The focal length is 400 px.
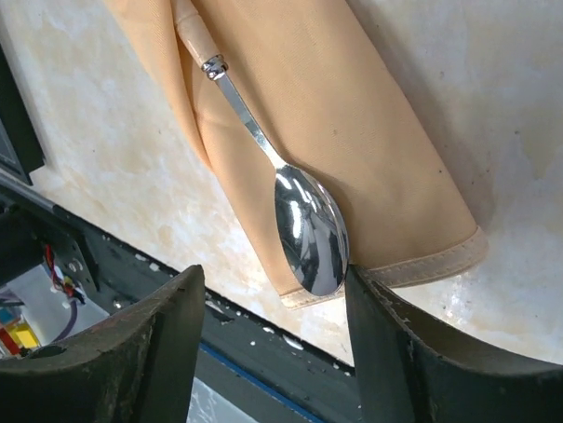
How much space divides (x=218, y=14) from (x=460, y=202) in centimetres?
10.1

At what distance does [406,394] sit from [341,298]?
4.60 inches

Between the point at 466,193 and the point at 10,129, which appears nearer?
the point at 466,193

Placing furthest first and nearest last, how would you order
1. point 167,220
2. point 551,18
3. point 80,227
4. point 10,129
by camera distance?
point 80,227, point 10,129, point 167,220, point 551,18

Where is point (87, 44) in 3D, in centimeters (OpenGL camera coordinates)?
(-10.3, 8.9, -21.4)

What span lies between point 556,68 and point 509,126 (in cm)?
1.8

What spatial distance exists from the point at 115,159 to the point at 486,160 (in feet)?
0.71

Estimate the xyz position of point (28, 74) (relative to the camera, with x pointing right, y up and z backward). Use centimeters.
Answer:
(-17.1, 9.3, -27.2)

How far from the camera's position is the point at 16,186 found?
16.27 inches

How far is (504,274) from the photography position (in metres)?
0.13

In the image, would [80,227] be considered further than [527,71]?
Yes

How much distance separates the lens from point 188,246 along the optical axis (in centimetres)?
25.6

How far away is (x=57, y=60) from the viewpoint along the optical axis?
241 millimetres

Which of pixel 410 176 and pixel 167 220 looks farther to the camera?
pixel 167 220

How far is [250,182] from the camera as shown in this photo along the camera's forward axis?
16.5 cm

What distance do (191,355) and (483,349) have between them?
3.12 inches

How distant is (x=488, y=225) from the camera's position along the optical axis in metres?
0.13

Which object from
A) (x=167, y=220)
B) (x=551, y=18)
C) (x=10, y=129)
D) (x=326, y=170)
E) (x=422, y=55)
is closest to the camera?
(x=551, y=18)

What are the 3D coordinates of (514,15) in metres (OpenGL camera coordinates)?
(0.058, 0.049, -0.099)

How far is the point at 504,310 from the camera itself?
141 mm

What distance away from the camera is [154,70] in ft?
0.50

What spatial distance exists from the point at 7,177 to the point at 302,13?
0.42m

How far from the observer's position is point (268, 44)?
13.3 centimetres
